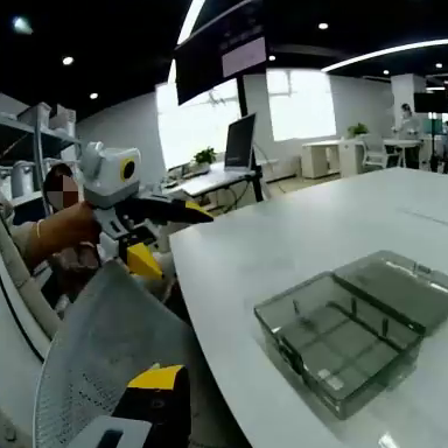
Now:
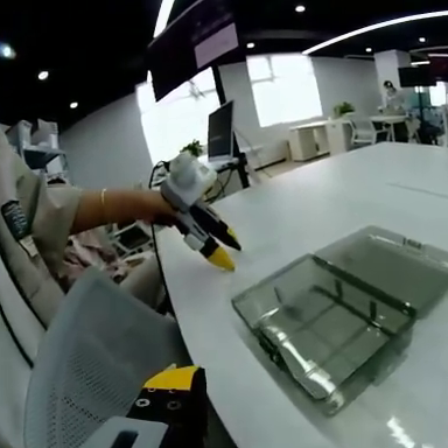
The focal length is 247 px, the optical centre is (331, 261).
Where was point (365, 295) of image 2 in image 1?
[379, 313]
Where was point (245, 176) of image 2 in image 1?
[259, 189]
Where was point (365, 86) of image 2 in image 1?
[380, 109]
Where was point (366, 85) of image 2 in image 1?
[382, 108]
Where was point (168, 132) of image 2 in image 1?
[183, 136]
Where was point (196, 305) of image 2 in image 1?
[212, 309]
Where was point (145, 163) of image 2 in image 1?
[158, 165]
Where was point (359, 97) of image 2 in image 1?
[374, 119]
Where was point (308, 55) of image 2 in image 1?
[327, 73]
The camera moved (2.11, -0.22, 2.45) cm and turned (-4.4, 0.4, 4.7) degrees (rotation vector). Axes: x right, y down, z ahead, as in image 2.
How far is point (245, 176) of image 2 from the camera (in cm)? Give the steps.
Same point in image 1: (259, 189)
Lens distortion: too large to triangulate
Depth ~ 102.8 cm
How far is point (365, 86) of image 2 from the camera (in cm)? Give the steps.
Same point in image 1: (380, 109)
Lens distortion: too large to triangulate
Depth ~ 512.5 cm
